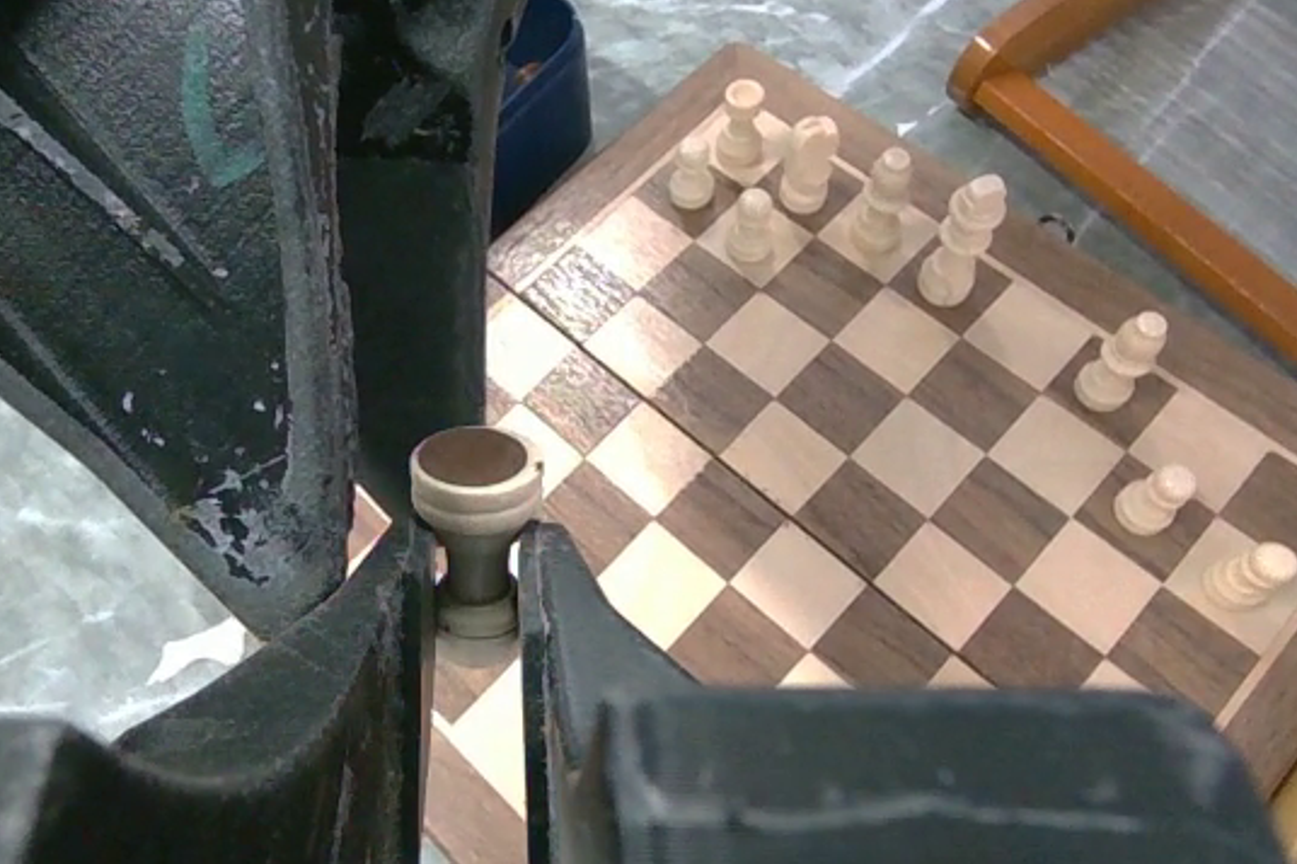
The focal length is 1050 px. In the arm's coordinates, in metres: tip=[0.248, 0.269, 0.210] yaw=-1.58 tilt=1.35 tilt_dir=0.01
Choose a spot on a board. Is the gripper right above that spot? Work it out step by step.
Board: at (935, 456)
Spot straight below the gripper: (486, 545)
Error right in the image ≈ 0.118 m
Error up in the image ≈ 0.088 m
Image right, in the arm's axes = (cos(yaw), sin(yaw)) = (cos(-1.58), sin(-1.58)) = (-0.009, -1.000)
Image up, in the arm's axes = (-sin(yaw), cos(yaw)) = (1.000, -0.009)
Move = error right × image right + error up × image up = 0.118 × (-0.009, -1.000) + 0.088 × (1.000, -0.009) = (0.087, -0.119) m
Goal = tip + move = (0.248, 0.269) + (0.087, -0.119) = (0.335, 0.150) m
Length of the move = √(0.087² + (-0.119)²) = 0.147 m
Lined up (within 0.02 m)? 0.147 ≥ 0.02, so no
